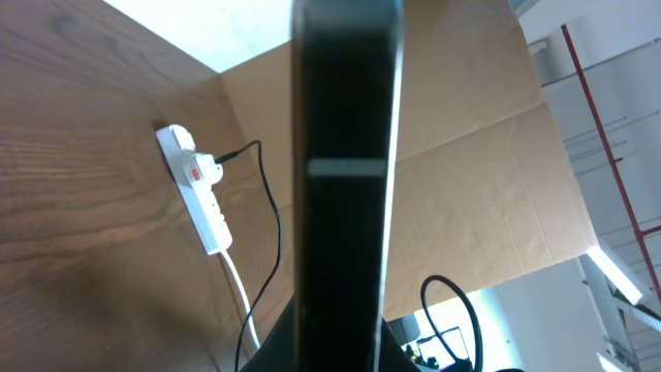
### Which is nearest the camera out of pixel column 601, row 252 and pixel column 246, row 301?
pixel column 246, row 301

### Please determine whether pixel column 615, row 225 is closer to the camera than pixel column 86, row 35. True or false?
false

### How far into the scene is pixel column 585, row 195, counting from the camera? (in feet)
9.1 ft

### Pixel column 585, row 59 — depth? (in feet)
8.7 ft

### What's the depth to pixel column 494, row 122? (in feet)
2.8 ft

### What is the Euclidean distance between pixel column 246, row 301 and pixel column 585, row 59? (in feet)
10.6 ft

